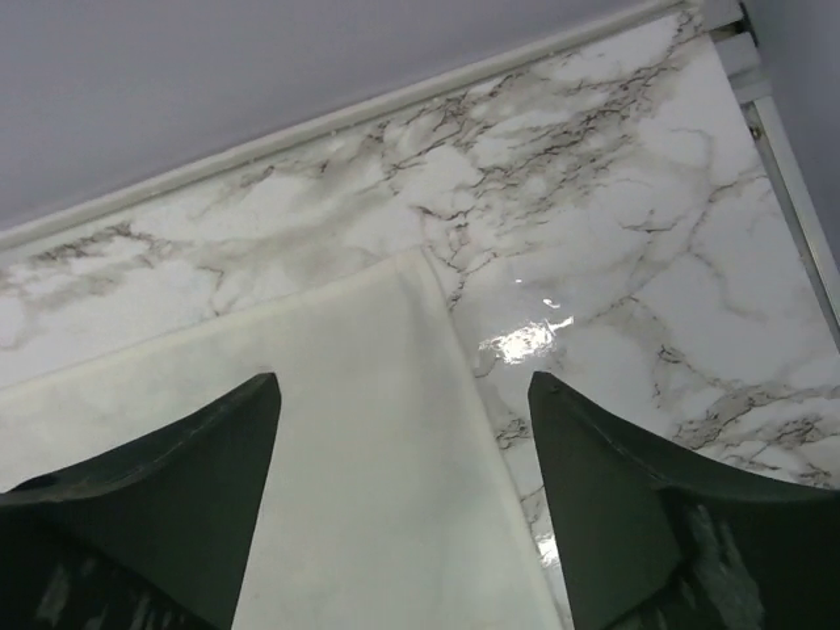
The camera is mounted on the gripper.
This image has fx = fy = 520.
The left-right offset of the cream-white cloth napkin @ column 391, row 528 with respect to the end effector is 1 centimeter to the left.
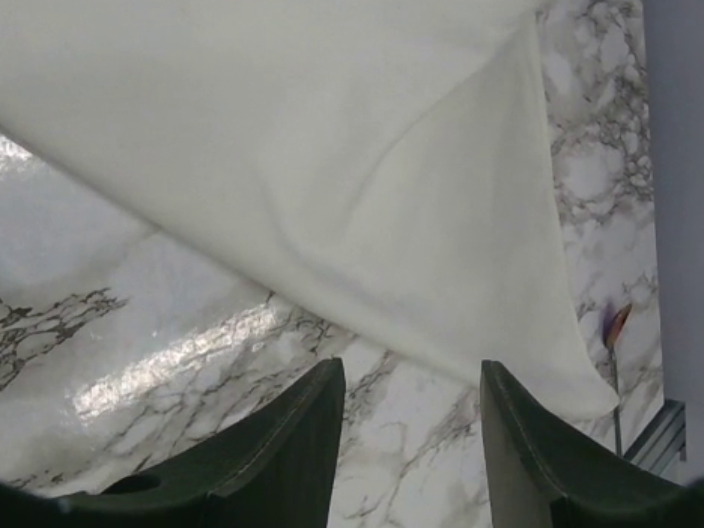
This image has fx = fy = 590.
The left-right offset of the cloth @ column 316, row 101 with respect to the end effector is 6 centimeters to the left.
